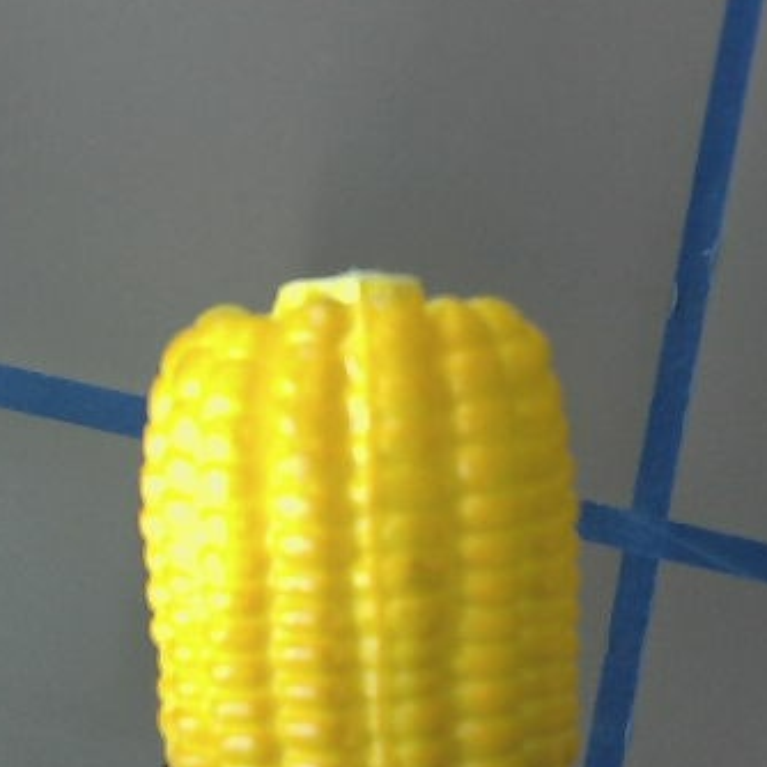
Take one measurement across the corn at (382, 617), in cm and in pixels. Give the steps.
Real size ≈ 4.8 cm
Edge pixels: (152, 617), (575, 617)
Apparent size = 575 − 152 = 423 px
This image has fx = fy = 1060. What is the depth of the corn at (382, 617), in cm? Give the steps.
Depth = focal length × real size / apparent size = 1060 × 4.8 / 423 = 12.0 cm
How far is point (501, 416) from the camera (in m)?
0.114
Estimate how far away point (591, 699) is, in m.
0.255
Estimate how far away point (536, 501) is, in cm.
11.5
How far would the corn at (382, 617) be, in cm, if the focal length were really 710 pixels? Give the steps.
Depth = focal length × real size / apparent size = 710 × 4.8 / 423 = 8.1 cm
